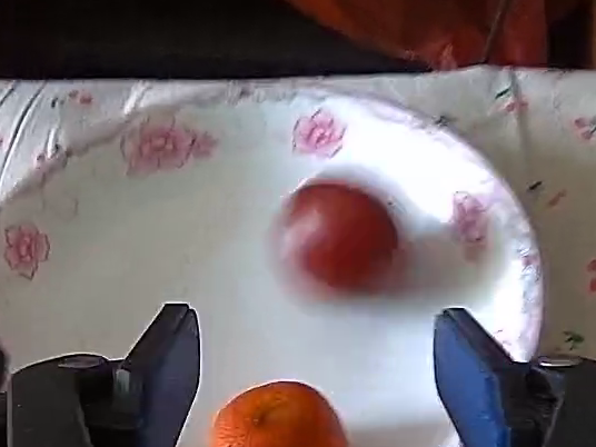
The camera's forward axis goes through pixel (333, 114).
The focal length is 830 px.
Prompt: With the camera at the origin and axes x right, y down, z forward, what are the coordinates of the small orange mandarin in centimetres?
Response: -1.1, 7.8, 19.0

